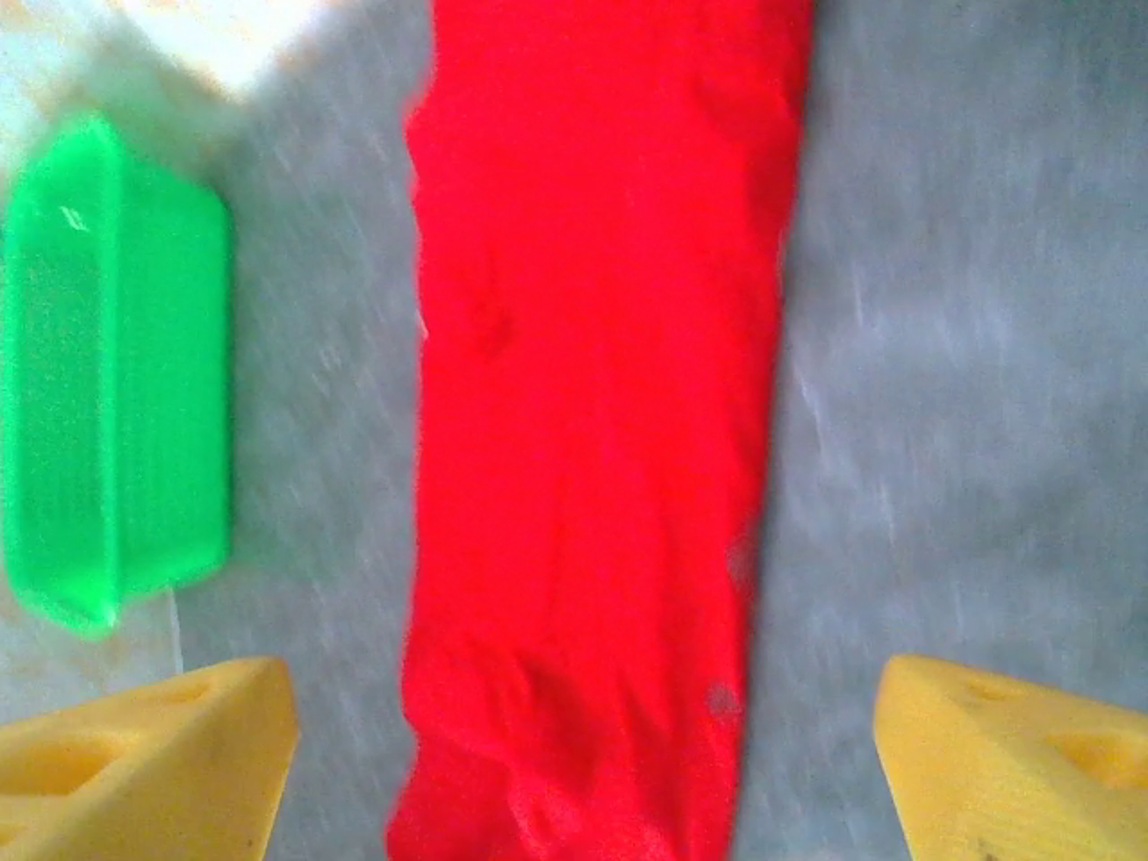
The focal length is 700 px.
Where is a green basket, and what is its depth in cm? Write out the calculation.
Location: (117, 260)
Edges: (114, 131), (114, 625)
Size in pixels = 625 − 131 = 494 px
Actual size ≈ 33.8 cm
Distance from the camera = focal length × actual size / size in pixels = 700 × 33.8 / 494 = 47.9 cm
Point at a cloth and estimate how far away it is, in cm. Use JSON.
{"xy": [603, 144], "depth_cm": 31.5}
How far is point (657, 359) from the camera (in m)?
0.295
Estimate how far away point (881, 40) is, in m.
0.259
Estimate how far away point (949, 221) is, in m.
0.245
